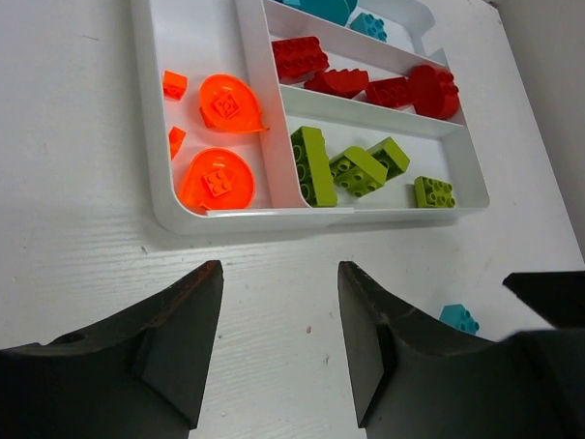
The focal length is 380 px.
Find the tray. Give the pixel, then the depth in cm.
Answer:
(196, 29), 30.2 cm

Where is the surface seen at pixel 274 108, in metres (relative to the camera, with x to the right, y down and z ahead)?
(-0.014, -0.082, 0.283)

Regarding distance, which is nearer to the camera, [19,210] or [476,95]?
[19,210]

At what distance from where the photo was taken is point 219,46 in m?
0.309

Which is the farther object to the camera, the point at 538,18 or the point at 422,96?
the point at 538,18

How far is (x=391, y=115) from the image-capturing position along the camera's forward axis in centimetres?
37.1

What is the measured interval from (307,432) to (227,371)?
0.074 metres

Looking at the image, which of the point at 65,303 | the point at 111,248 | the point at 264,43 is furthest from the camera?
the point at 264,43

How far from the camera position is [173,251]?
243mm

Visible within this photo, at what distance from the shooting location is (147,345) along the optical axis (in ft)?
0.245

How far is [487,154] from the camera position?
1.699ft

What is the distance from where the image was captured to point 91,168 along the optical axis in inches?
9.08

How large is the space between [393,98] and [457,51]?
0.261m

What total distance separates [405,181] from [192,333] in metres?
0.329

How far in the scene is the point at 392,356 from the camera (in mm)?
71

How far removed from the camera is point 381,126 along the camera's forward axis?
387mm

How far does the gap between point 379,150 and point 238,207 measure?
0.490 feet

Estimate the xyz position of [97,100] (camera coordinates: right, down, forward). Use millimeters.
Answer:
(-125, -77, 245)
